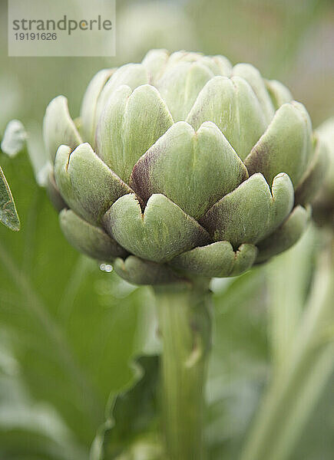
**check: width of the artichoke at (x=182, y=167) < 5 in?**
Yes

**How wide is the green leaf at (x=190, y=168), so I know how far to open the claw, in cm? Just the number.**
3.9

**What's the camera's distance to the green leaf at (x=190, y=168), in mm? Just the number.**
328

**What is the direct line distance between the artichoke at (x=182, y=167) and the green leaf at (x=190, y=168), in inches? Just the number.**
0.1

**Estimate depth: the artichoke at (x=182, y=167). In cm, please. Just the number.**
32.8

